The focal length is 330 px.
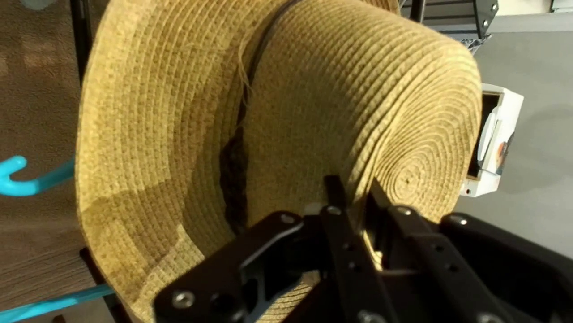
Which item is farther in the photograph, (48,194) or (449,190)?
(48,194)

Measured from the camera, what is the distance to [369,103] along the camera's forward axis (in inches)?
5.83

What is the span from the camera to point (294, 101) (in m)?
0.173

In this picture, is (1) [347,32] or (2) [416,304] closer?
(2) [416,304]

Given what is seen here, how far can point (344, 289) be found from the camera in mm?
78

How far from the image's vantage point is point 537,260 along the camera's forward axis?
9.8cm

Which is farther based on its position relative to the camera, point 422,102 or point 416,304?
point 422,102

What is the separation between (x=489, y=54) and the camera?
2101 mm

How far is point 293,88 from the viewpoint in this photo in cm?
17.4

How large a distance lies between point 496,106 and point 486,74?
136.9cm

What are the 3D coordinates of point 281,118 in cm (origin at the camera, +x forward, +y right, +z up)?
(18.0, -0.4, 2.4)

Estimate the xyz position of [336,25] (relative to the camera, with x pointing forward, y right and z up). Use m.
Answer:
(0.168, 0.025, 0.070)

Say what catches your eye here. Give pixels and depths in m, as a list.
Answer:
- wide-brimmed brown straw hat (286,124): 0.177 m

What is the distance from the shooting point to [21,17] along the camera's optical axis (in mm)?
373

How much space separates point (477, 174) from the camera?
1012mm

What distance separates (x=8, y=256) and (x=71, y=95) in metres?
0.228

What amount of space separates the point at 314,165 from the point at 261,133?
0.042 m
